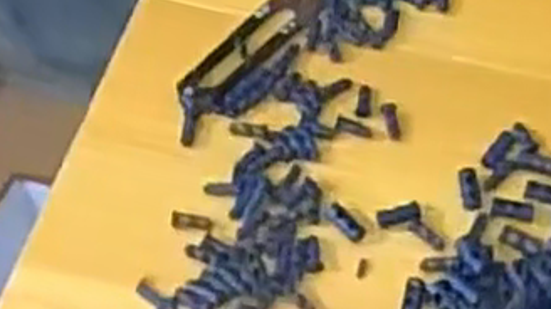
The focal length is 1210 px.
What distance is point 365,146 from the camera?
0.522m

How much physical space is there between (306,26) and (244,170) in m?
0.085

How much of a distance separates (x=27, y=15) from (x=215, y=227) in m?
0.661

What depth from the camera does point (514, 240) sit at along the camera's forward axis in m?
0.488

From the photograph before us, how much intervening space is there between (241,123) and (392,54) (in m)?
0.078

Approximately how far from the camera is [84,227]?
1.643ft

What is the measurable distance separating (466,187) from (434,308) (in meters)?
0.060

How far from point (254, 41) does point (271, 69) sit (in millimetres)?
18

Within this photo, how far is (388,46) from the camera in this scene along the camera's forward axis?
0.554 meters

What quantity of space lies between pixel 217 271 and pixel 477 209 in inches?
4.37

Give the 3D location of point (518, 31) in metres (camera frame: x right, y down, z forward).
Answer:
(0.113, -0.057, 0.557)

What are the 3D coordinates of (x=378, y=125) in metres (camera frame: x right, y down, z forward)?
(0.045, -0.013, 0.527)

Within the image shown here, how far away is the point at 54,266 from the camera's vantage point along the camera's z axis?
491 millimetres

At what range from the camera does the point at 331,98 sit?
1.761ft

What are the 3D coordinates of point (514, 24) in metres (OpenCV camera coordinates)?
(0.112, -0.061, 0.560)

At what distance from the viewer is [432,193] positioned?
504 millimetres

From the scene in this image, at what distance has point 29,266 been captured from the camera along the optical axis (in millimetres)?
493

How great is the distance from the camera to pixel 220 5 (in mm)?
566
